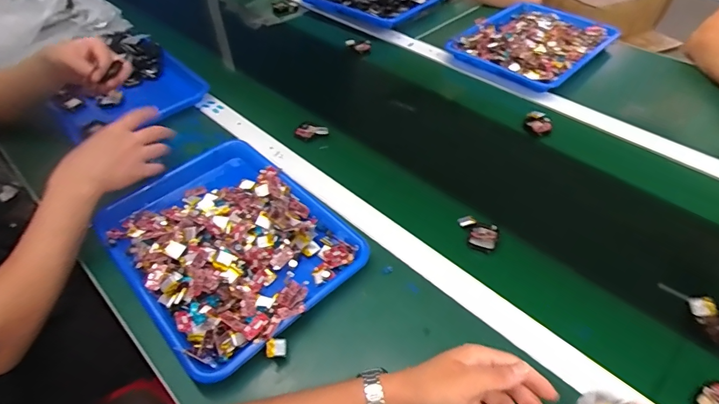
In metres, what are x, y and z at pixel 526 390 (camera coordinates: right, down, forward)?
(0.157, 0.178, 0.398)

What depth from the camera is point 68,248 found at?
53.2 centimetres

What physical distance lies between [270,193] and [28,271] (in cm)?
29.7

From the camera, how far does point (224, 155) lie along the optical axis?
68.2cm

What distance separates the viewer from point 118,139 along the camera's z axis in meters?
0.57

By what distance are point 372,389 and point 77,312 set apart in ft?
1.80

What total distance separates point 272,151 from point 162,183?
0.574 ft

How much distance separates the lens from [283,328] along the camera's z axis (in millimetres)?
465

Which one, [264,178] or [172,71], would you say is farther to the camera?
[172,71]

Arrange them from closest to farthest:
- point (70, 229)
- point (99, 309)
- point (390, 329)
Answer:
point (390, 329)
point (70, 229)
point (99, 309)

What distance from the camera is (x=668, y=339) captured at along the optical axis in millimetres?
461

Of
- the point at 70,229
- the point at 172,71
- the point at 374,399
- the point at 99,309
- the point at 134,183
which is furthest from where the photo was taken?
the point at 172,71

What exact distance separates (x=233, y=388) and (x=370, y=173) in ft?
1.38

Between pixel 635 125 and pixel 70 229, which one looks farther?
pixel 635 125

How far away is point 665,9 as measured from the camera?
203.9 cm

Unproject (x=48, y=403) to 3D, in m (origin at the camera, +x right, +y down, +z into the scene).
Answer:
(-0.485, 0.314, 0.661)

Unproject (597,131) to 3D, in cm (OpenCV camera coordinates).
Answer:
(39.1, -11.6, 69.7)

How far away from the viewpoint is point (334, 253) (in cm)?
52.9

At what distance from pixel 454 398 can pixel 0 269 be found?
1.694 feet

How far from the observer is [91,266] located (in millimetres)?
619

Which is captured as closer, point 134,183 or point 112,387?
point 134,183

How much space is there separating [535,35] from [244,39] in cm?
90.4

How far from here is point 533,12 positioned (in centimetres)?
96.4
